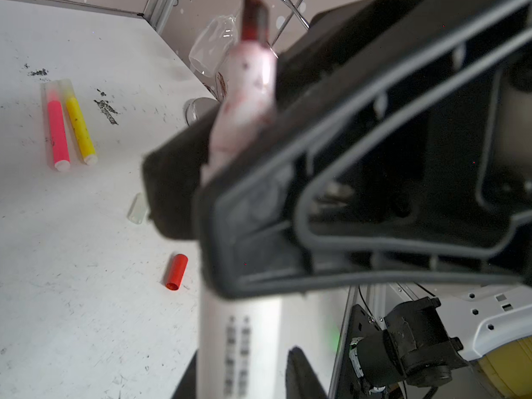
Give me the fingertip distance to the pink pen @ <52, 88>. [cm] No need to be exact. The fingertips are 43 centimetres from the pink pen @ <52, 88>.
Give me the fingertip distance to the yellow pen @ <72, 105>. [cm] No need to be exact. The fingertips are 40 centimetres from the yellow pen @ <72, 105>.
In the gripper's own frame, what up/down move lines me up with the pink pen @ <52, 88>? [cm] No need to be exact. The TCP, moving up or down in gripper coordinates to center on the pink pen @ <52, 88>, needs to go 4 centimetres up.
